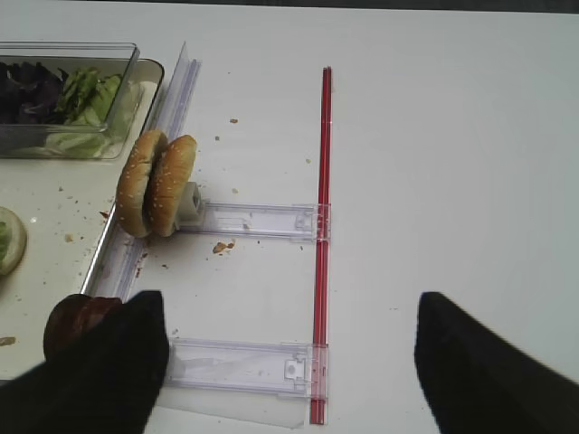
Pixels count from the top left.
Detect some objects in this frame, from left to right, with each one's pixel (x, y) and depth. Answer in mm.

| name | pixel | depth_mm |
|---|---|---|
| sesame burger bun | [13, 232] | 389 |
| purple lettuce | [30, 93] | 472 |
| beige tray | [61, 205] | 422 |
| clear plastic container | [77, 100] | 479 |
| green lettuce | [94, 114] | 474 |
| sesame burger bun | [134, 180] | 329 |
| sesame burger bun | [169, 179] | 341 |
| clear plastic rail | [170, 119] | 492 |
| clear plastic rail | [289, 370] | 330 |
| clear plastic rail | [304, 222] | 410 |
| red strip | [317, 408] | 315 |

